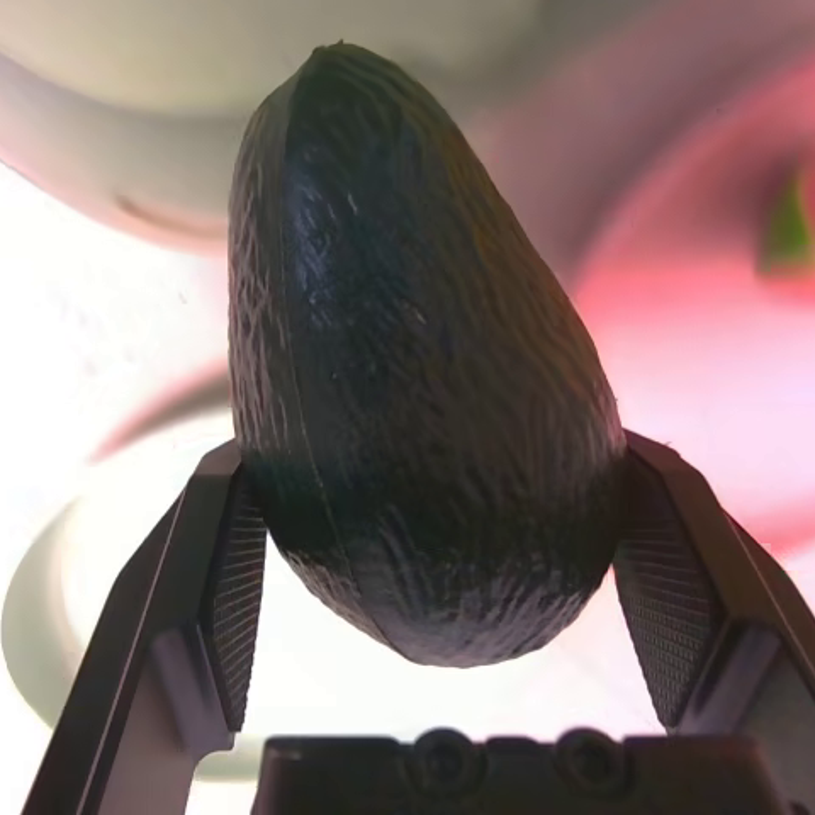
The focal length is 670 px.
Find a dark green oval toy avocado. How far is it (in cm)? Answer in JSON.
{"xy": [430, 433], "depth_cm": 8.6}
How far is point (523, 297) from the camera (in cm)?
9.0
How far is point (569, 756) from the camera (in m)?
0.060
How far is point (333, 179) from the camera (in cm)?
8.5
